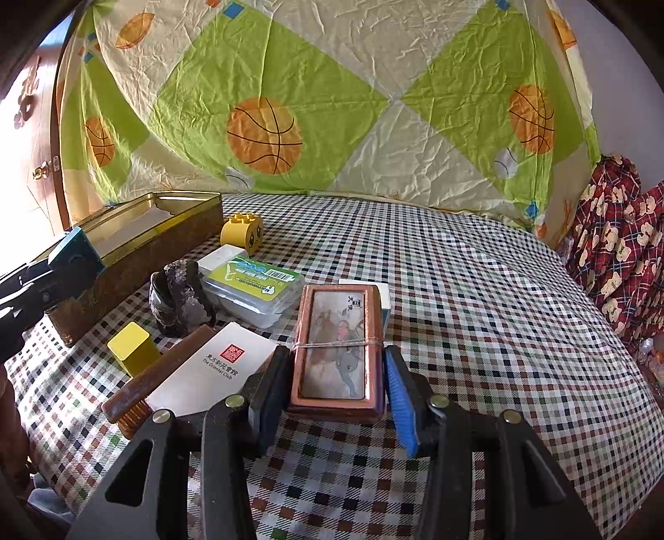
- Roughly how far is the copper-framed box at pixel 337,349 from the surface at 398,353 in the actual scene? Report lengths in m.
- 0.027 m
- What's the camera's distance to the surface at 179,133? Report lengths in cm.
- 40.3 cm
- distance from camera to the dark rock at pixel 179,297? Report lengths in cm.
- 16.5 cm
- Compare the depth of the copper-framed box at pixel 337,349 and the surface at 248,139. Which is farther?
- the surface at 248,139
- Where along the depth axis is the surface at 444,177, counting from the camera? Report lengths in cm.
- 42.8 cm
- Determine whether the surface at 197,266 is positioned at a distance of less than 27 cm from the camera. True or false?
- true
